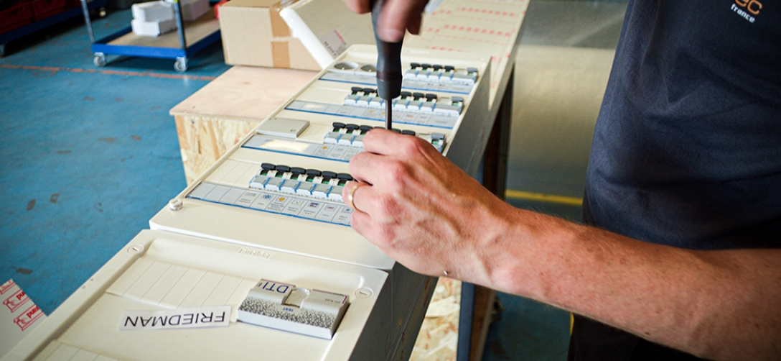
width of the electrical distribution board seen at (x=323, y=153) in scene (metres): 0.25
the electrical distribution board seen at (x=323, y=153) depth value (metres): 0.86
